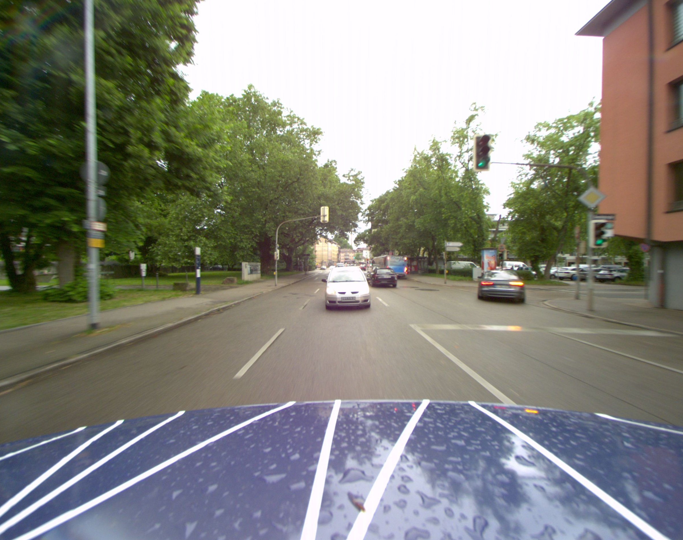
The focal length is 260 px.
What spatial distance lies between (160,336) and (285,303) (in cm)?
582

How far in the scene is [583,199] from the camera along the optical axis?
9487mm

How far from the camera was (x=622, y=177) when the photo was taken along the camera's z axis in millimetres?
10335

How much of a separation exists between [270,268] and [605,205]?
104 feet

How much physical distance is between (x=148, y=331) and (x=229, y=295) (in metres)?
7.84

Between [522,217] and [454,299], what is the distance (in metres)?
18.4

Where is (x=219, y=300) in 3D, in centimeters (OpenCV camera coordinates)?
(-611, 151, 1298)

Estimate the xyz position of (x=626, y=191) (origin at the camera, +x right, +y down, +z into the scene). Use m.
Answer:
(11.00, -3.04, 10.20)

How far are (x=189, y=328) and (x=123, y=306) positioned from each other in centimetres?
408

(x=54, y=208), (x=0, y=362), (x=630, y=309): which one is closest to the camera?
(x=0, y=362)

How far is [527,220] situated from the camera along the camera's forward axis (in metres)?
25.2

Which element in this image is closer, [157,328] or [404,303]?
[157,328]

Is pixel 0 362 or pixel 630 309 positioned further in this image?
pixel 630 309

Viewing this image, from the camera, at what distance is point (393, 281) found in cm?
1722

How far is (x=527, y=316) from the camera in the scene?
8934 millimetres

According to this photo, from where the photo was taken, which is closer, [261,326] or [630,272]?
[261,326]

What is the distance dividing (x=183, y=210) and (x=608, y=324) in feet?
95.1

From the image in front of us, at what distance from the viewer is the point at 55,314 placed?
7994 mm

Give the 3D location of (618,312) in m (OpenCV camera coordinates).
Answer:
(10.16, 1.56, 9.69)

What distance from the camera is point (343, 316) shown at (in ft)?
29.3

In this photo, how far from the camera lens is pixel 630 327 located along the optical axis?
772 centimetres

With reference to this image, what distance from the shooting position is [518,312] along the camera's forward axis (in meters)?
9.91

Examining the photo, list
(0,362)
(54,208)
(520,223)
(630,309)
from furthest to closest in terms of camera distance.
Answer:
(520,223)
(630,309)
(54,208)
(0,362)
